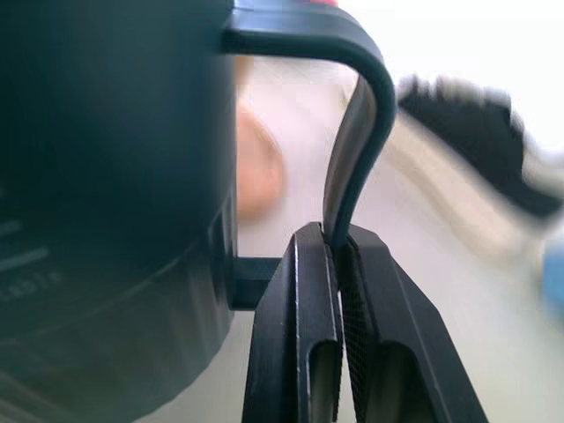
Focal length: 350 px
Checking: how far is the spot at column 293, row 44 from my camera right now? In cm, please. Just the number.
5.4

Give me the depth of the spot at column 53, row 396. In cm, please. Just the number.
7.5

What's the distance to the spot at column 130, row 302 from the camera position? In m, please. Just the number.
0.066

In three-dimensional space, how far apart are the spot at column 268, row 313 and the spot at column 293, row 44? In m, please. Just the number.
0.046

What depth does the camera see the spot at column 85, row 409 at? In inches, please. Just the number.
3.3

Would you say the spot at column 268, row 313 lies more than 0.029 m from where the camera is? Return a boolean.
true

